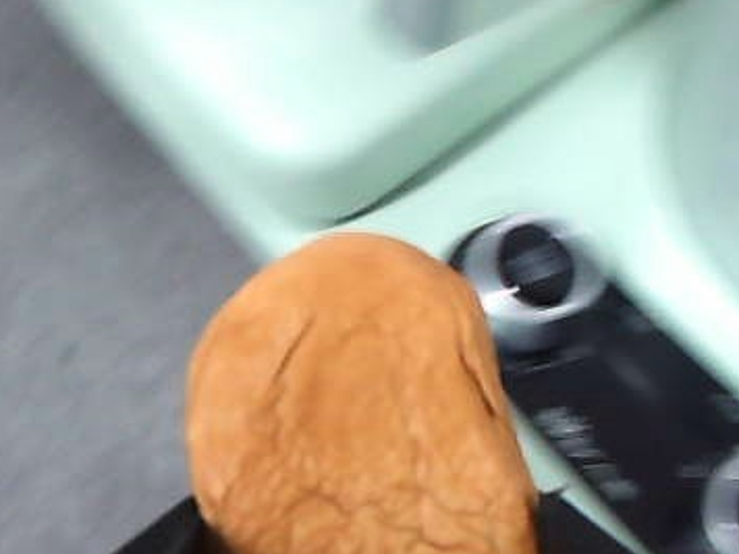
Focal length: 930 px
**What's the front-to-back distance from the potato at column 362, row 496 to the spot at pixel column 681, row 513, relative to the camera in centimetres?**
Approx. 12.6 cm

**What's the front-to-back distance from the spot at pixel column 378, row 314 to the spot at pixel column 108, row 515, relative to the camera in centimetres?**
Approx. 17.3 cm

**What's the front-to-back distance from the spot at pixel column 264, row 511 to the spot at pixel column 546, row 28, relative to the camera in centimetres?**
Approx. 16.2 cm

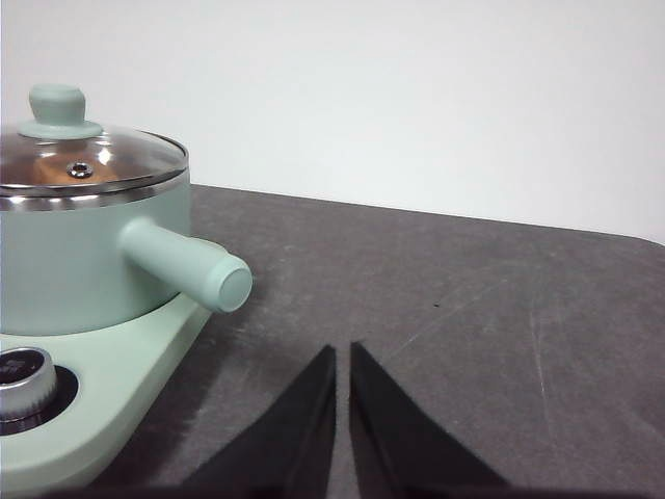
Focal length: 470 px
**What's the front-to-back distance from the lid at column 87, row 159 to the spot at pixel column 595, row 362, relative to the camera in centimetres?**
Approx. 13.1 cm

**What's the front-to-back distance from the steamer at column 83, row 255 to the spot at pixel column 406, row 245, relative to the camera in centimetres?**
Approx. 33.1 cm

